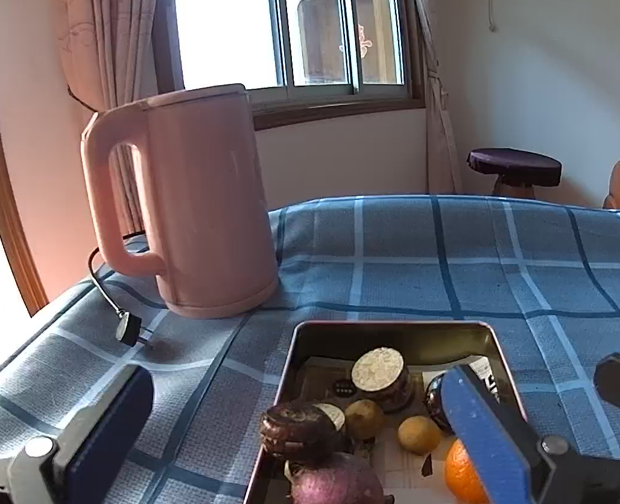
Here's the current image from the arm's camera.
Estimate depth: the surface at (251, 264).
37.9 centimetres

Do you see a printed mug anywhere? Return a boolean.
false

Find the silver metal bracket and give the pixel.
There isn't a silver metal bracket in this view.

Give a pixel on the pink electric kettle, and its distance along the optical axis in cm.
(198, 203), 33.2 centimetres

Please determine how far apart the surface at (567, 425) and the table at pixel (518, 263) are.
24.8 centimetres

The surface at (389, 476) — depth?
19.2 centimetres

Where in the image do you see a small round stool, and how far from the camera (in cm)?
(515, 166), 179.8 centimetres

